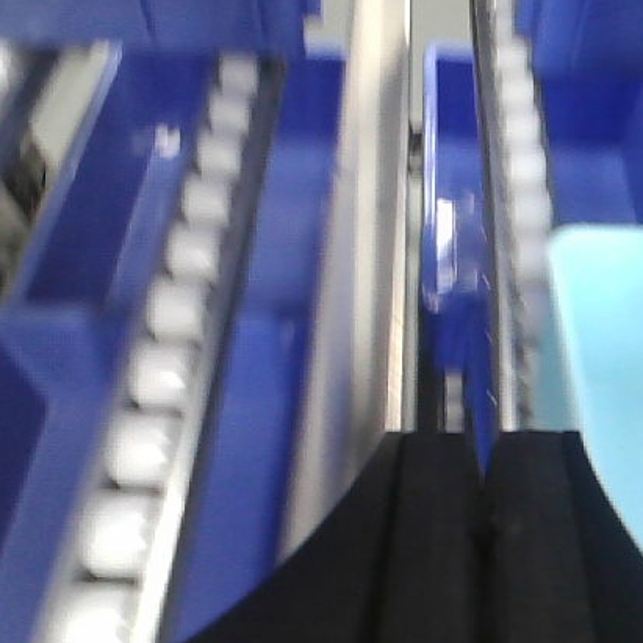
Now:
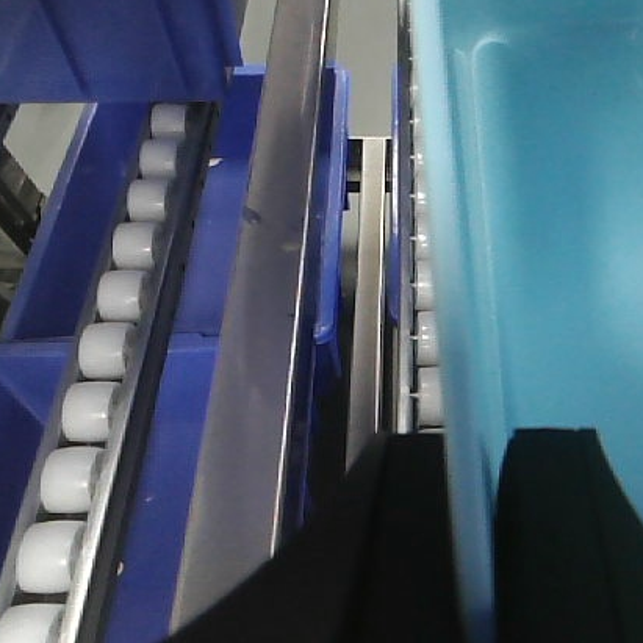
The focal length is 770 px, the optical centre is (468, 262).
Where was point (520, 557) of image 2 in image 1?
on the gripper
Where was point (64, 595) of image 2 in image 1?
[130, 572]
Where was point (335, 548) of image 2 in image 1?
on the gripper
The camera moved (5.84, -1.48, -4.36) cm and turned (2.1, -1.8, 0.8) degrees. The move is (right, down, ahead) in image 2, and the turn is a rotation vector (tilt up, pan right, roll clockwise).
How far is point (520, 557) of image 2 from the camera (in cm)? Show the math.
In image 1: it moves with the camera, so can't triangulate
Estimated depth: about 8.3 cm
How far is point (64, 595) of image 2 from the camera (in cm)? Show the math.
In image 1: (130, 572)
Lens distortion: small
With the camera's turn undone = (130, 572) rotated by (-2.1, 1.8, -0.8) degrees = (158, 606)
Disparity in x = 158 - 64 = 94 px
Pixels from centre = 158 - 468 = -310 px
Depth = (focal length * move right - pixels from centre * move ahead) / disparity = (770 * 5.84 - (-310) * (-4.36)) / 94 = (4496.8 - 1351.6) / 94 = 3145.2 / 94 = 33.5 cm
